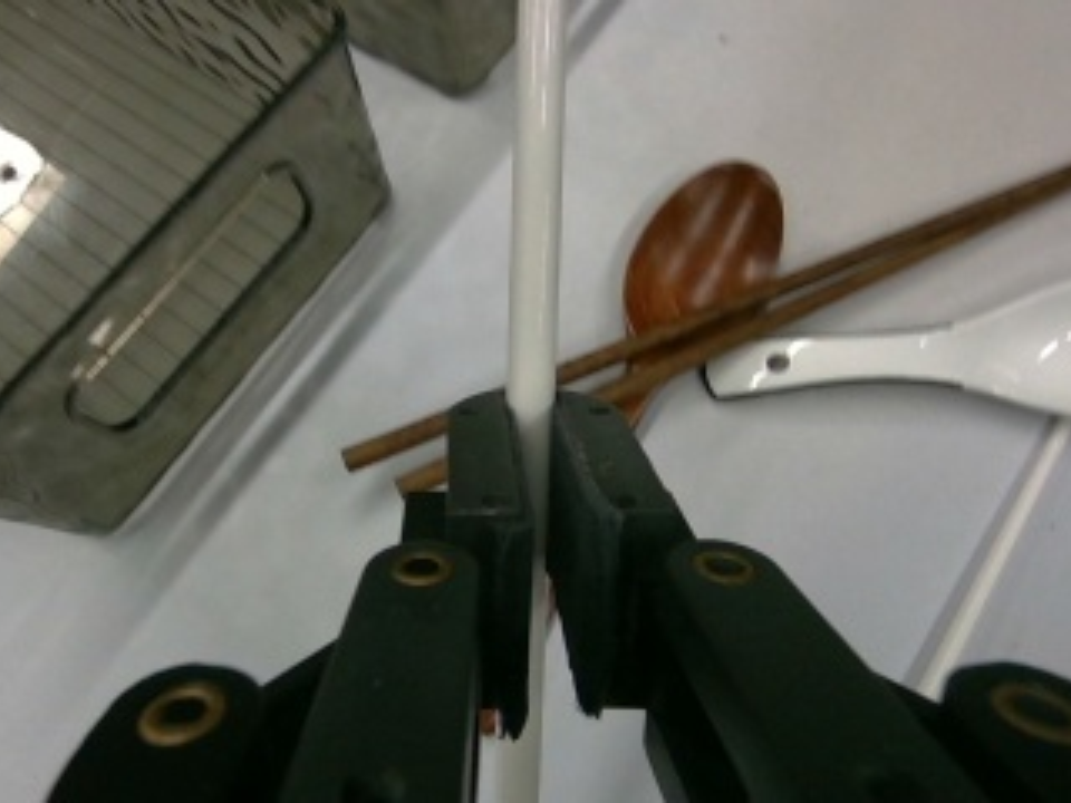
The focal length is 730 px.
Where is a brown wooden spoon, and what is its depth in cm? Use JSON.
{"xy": [711, 235], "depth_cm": 21.5}
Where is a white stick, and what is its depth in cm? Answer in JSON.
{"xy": [533, 309], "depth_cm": 8.2}
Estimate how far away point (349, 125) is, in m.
0.203
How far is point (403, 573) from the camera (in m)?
0.065
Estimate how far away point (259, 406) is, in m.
0.233
